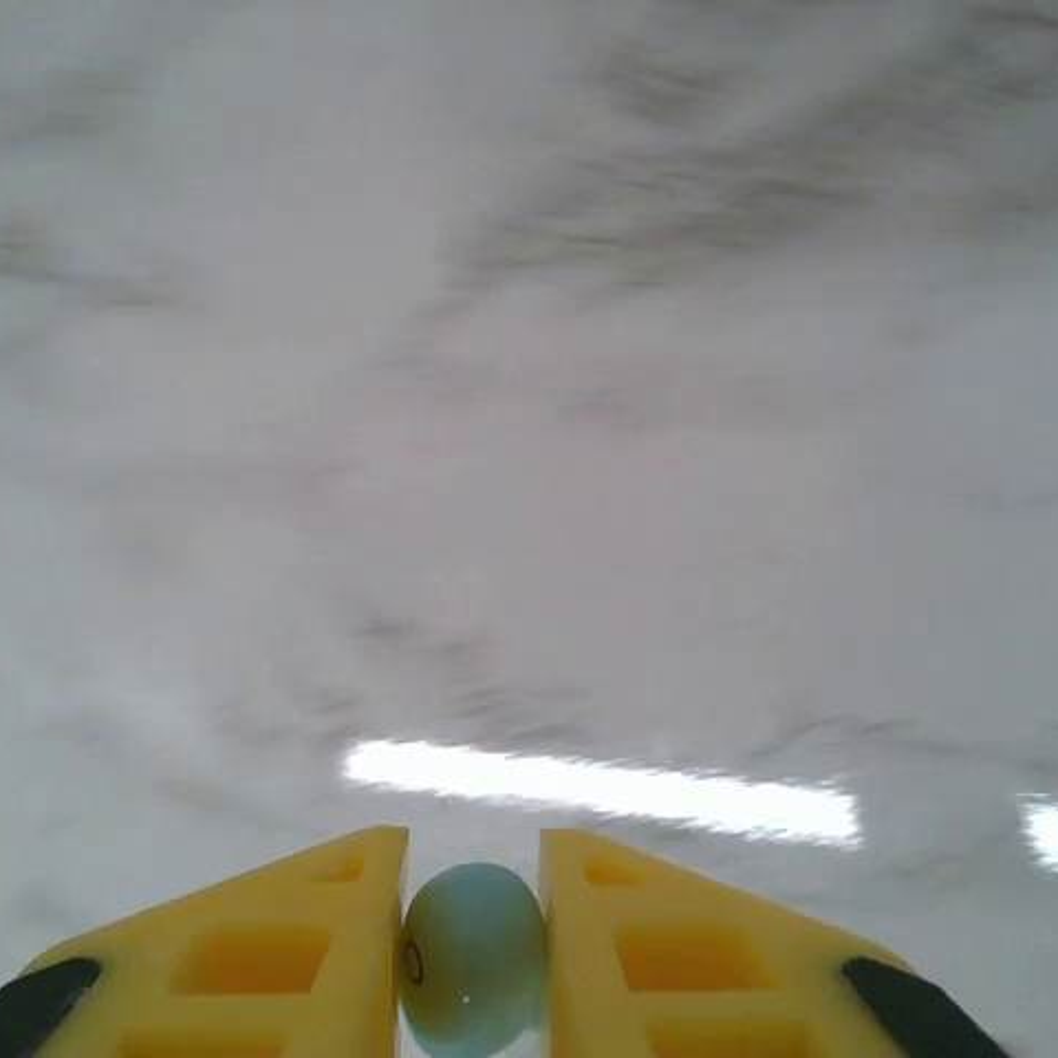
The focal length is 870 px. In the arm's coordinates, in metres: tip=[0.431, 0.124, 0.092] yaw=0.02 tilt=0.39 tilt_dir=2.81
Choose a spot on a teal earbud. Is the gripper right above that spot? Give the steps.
Teal earbud: pixel (470, 953)
Where the gripper would land: (473, 866)
Error right in the picture ≈ 0.005 m
Error up in the picture ≈ 0.001 m
Picture right, in the arm's axes = (cos(yaw), sin(yaw)) = (cos(0.02), sin(0.02)) = (1.000, 0.020)
Picture up, in the arm's axes = (-sin(yaw), cos(yaw)) = (-0.020, 1.000)
Move = error right * picture right + error up * picture up = 0.005 * (1.000, 0.020) + 0.001 * (-0.020, 1.000) = (0.005, 0.001) m
New position = tip + move = (0.431, 0.124) + (0.005, 0.001) = (0.436, 0.125) m
Length of the move = sqrt(0.005^2 + 0.001^2) = 0.005 m
Lined up (within 0.02 m)? 0.005 < 0.02, so yes
